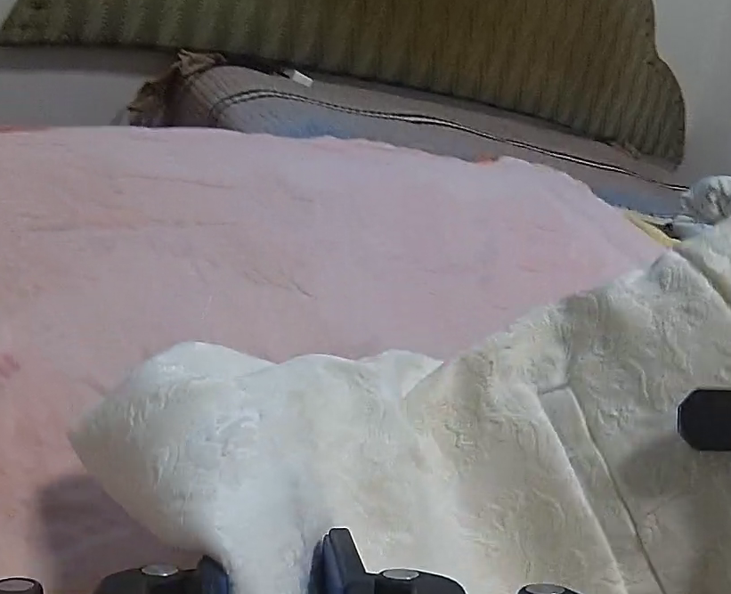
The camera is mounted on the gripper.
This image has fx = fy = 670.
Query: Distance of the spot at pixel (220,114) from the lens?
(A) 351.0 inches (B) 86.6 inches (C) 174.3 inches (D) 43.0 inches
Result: (D) 43.0 inches
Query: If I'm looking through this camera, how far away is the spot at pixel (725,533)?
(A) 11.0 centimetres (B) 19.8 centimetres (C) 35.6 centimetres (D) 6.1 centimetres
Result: (B) 19.8 centimetres
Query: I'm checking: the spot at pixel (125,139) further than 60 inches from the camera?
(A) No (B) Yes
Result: (A) No
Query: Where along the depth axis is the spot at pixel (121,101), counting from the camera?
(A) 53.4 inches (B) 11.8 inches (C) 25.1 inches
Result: (A) 53.4 inches
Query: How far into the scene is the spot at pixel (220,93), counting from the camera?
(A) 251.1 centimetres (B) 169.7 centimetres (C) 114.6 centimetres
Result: (C) 114.6 centimetres
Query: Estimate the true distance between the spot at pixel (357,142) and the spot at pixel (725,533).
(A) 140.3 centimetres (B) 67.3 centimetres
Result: (B) 67.3 centimetres
